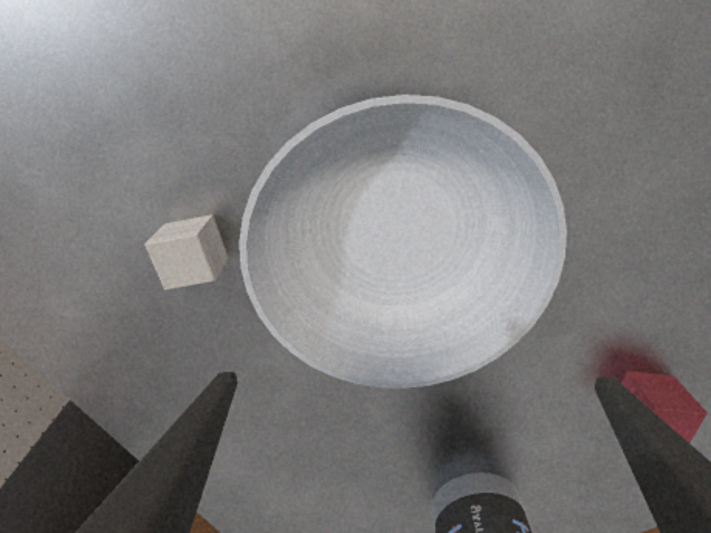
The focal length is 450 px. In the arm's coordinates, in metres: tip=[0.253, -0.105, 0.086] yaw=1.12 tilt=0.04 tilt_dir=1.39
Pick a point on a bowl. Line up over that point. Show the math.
Bowl: pixel (403, 240)
Spot straight below the gripper: (389, 213)
Error right in the image ≈ 0.007 m
Error up in the image ≈ -0.015 m
Image right, in the arm's axes = (cos(yaw), sin(yaw)) = (cos(1.12), sin(1.12)) = (0.436, 0.900)
Image up, in the arm's axes = (-sin(yaw), cos(yaw)) = (-0.900, 0.436)
Move = error right · image right + error up · image up = 0.007 · (0.436, 0.900) + (-0.015) · (-0.900, 0.436) = (0.017, 0.000) m
Goal = tip + move = (0.253, -0.105) + (0.017, 0.000) = (0.270, -0.105) m
Distance to move = √(0.017² + 0.000²) = 0.017 m
Lined up already (within 0.02 m)? 0.017 < 0.02, so yes
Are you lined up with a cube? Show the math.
Cube: pixel (668, 400)
Spot straight below the gripper: (389, 213)
Error right in the image ≈ 0.164 m
Error up in the image ≈ -0.109 m
Image right, in the arm's axes = (cos(yaw), sin(yaw)) = (cos(1.12), sin(1.12)) = (0.436, 0.900)
Image up, in the arm's axes = (-sin(yaw), cos(yaw)) = (-0.900, 0.436)
Move = error right · image right + error up · image up = 0.164 · (0.436, 0.900) + (-0.109) · (-0.900, 0.436) = (0.170, 0.100) m
Goal = tip + move = (0.253, -0.105) + (0.170, 0.100) = (0.423, -0.005) m
Distance to move = √(0.170² + 0.100²) = 0.197 m
Lined up (within 0.02 m)? 0.197 ≥ 0.02, so no
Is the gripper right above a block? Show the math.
Block: pixel (188, 251)
Spot straight below the gripper: (389, 213)
Error right in the image ≈ -0.096 m
Error up in the image ≈ -0.010 m
Image right, in the arm's axes = (cos(yaw), sin(yaw)) = (cos(1.12), sin(1.12)) = (0.436, 0.900)
Image up, in the arm's axes = (-sin(yaw), cos(yaw)) = (-0.900, 0.436)
Move = error right · image right + error up · image up = -0.096 · (0.436, 0.900) + (-0.010) · (-0.900, 0.436) = (-0.033, -0.091) m
Goal = tip + move = (0.253, -0.105) + (-0.033, -0.091) = (0.220, -0.196) m
Distance to move = √((-0.033)² + (-0.091)²) = 0.097 m
Lined up (within 0.02 m)? 0.097 ≥ 0.02, so no
